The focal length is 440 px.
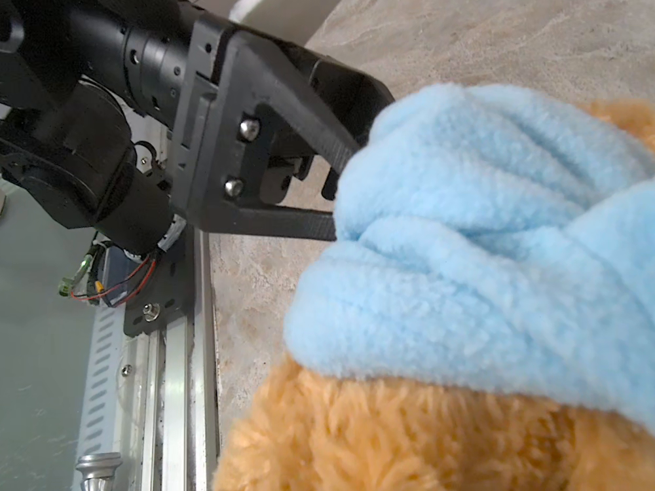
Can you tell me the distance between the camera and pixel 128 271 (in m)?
0.454

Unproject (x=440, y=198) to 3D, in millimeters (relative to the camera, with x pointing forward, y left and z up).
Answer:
(91, -23, 8)

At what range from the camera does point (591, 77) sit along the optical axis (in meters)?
0.311

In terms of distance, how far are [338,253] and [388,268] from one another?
0.012 metres

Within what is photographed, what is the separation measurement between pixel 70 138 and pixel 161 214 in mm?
90

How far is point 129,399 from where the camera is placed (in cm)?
36.1

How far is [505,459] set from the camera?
0.264 ft

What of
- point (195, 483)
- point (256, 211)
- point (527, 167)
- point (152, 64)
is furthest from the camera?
point (195, 483)

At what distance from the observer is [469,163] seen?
3.62 inches

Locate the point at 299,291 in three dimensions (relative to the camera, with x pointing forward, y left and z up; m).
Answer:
(0.094, 0.006, -0.010)

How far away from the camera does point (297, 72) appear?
6.97 inches

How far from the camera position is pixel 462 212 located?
8.9 centimetres

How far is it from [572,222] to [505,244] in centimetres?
1.3

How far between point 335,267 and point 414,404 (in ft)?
0.098

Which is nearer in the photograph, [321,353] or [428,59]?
[321,353]

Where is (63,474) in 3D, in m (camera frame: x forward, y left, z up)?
(0.355, 0.212, -0.174)

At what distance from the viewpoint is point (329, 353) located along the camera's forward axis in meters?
0.085

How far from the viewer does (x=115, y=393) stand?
0.372 meters

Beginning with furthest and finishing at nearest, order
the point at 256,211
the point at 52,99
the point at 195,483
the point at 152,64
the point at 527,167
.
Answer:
1. the point at 195,483
2. the point at 52,99
3. the point at 152,64
4. the point at 256,211
5. the point at 527,167

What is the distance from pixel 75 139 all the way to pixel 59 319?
0.203m

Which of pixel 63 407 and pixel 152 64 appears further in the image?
pixel 63 407

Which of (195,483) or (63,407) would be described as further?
(63,407)
